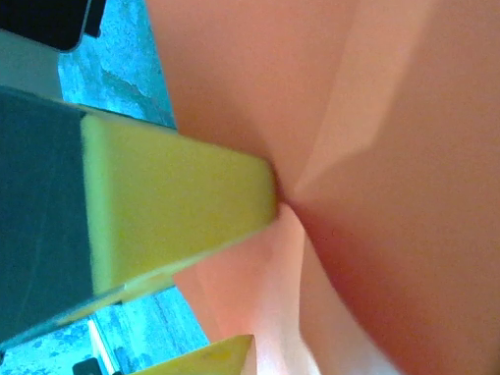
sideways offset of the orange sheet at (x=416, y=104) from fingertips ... right by 2 cm
